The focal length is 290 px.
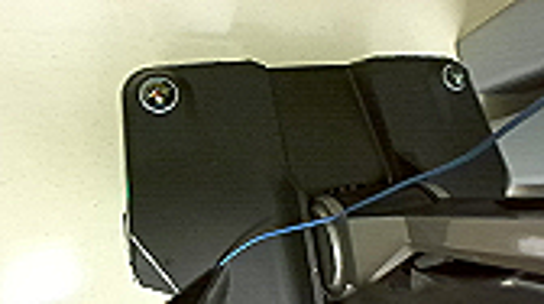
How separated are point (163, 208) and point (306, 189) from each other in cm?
20.7

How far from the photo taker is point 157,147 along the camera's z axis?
1.347 ft

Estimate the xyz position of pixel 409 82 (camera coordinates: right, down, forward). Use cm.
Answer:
(25.4, -12.9, 54.1)

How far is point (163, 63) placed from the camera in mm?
728

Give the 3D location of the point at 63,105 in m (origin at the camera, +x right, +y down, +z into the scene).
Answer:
(-0.470, -0.106, 0.661)

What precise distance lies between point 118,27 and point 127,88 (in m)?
0.406

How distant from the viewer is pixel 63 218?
616mm

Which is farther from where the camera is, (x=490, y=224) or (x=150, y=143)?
(x=150, y=143)

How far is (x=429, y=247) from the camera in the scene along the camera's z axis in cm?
23.3

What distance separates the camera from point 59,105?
659 millimetres

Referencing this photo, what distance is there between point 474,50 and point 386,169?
674 millimetres

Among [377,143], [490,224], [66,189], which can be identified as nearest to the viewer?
[490,224]

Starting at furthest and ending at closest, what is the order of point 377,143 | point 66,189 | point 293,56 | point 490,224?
point 293,56, point 66,189, point 377,143, point 490,224

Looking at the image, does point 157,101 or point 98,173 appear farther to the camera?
point 98,173

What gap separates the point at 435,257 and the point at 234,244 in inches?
9.15

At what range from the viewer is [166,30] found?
748 mm

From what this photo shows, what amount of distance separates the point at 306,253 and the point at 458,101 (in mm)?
426

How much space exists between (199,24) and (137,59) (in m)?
0.186

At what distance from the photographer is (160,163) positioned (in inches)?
15.98

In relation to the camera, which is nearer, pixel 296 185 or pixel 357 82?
pixel 296 185

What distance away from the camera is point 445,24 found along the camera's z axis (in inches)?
38.20

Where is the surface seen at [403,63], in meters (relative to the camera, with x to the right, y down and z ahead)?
(0.246, -0.167, 0.551)

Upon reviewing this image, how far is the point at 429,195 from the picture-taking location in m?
0.372
